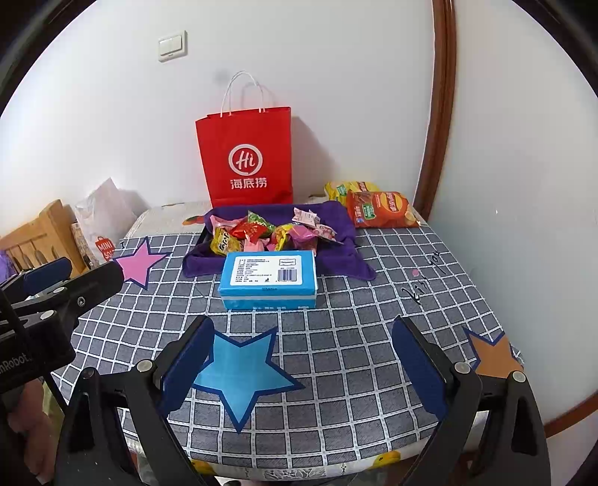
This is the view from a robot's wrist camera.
deeper object, the spot at pixel (373, 320) vs the spot at pixel (126, 168) ... the spot at pixel (126, 168)
the spot at pixel (267, 100) → the spot at pixel (126, 168) length ... 51.0 centimetres
camera-to-spot at pixel (297, 271) distance ... 36.9 centimetres
the spot at pixel (224, 411) compared to the spot at pixel (267, 100), nearer ... the spot at pixel (224, 411)
the spot at pixel (426, 334) camera depth ... 32.9 centimetres
the spot at pixel (426, 334)–the spot at pixel (252, 377) distance ... 28.2 centimetres
